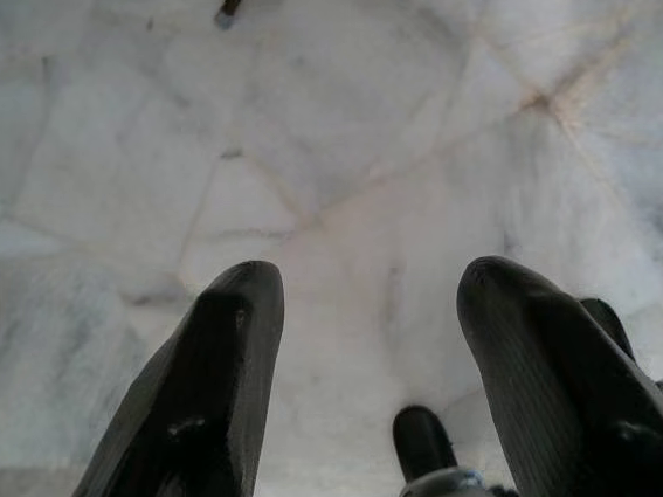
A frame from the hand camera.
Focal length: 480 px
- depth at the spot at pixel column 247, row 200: 738 mm.
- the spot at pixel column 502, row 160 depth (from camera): 681 mm.
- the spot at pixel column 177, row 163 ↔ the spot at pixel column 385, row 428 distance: 527 mm.
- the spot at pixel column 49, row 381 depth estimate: 746 mm.
